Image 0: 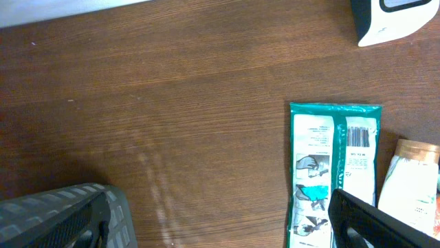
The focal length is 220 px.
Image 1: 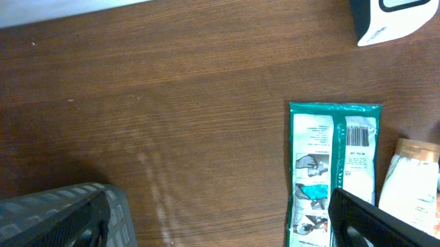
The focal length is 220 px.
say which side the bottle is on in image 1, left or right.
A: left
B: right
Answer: B
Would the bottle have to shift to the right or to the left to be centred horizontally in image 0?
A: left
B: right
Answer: A
